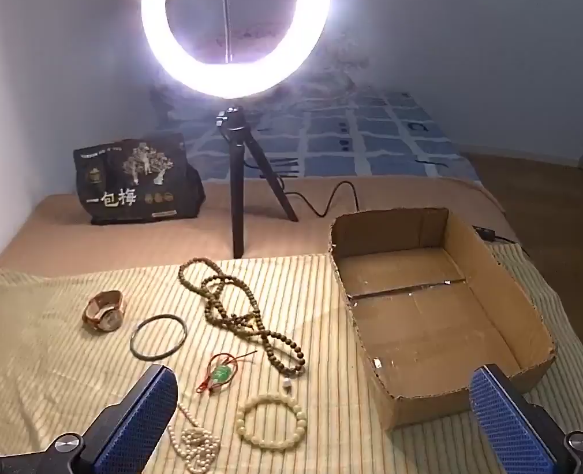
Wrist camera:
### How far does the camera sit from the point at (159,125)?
49.0 inches

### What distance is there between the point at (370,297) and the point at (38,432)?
16.1 inches

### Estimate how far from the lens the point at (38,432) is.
10.4 inches

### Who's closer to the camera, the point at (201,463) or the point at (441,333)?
the point at (201,463)

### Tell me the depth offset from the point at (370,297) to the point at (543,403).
-5.5 inches

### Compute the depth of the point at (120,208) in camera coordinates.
23.3 inches

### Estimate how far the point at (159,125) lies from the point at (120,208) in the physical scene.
30.5 inches

